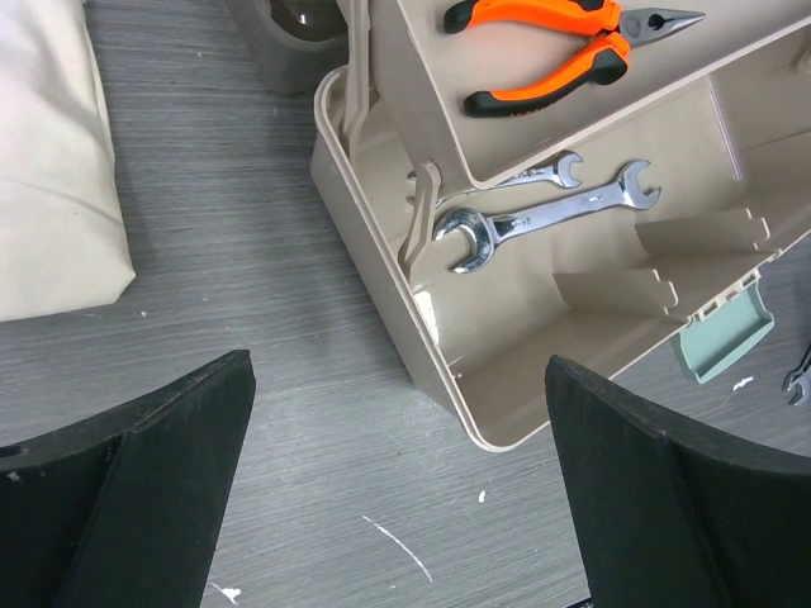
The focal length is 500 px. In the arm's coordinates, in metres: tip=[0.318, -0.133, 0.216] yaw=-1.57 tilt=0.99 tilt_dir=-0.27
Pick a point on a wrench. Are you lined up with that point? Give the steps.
Wrench: at (488, 233)
Where the gripper would land if lowered straight down: (290, 344)
Gap right in the image ≈ 0.141 m
Gap up in the image ≈ 0.084 m
Image right, in the arm's axes = (cos(yaw), sin(yaw)) = (cos(-1.57), sin(-1.57)) = (0.001, -1.000)
Image up, in the arm's axes = (-sin(yaw), cos(yaw)) = (1.000, 0.001)
Move = gap right × image right + gap up × image up = 0.141 × (0.001, -1.000) + 0.084 × (1.000, 0.001) = (0.084, -0.141) m
Goal = tip + move = (0.318, -0.133) + (0.084, -0.141) = (0.402, -0.274) m
Length of the move = √(0.084² + (-0.141)²) = 0.164 m
Lined up (within 0.02 m)? 0.164 ≥ 0.02, so no
